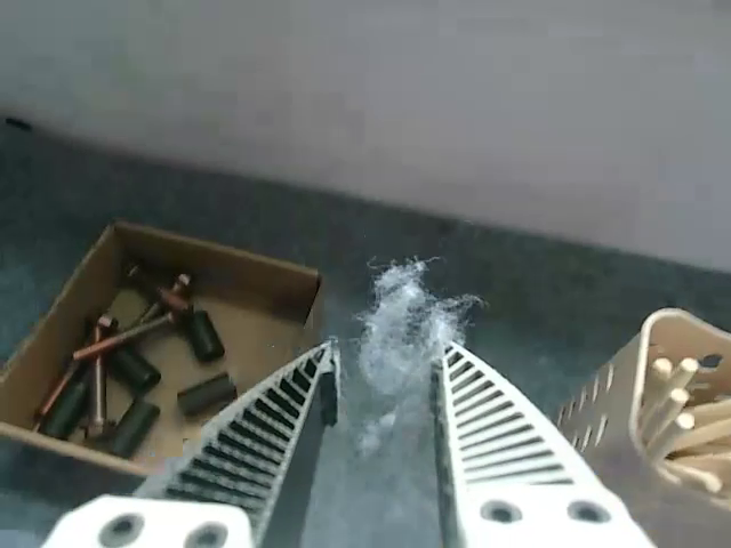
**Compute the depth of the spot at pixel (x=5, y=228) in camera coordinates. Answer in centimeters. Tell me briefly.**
From the viewpoint of this photo, the spot at pixel (x=5, y=228) is 41.9 cm away.

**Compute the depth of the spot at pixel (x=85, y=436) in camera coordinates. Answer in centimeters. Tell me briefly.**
From the viewpoint of this photo, the spot at pixel (x=85, y=436) is 31.7 cm away.

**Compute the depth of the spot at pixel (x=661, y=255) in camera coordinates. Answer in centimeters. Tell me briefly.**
From the viewpoint of this photo, the spot at pixel (x=661, y=255) is 42.5 cm away.

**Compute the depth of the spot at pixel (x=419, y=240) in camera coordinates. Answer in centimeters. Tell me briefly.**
From the viewpoint of this photo, the spot at pixel (x=419, y=240) is 42.9 cm away.

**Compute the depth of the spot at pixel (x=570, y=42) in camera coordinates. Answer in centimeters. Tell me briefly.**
From the viewpoint of this photo, the spot at pixel (x=570, y=42) is 30.0 cm away.

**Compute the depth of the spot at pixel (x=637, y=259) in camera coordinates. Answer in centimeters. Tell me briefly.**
From the viewpoint of this photo, the spot at pixel (x=637, y=259) is 42.7 cm away.

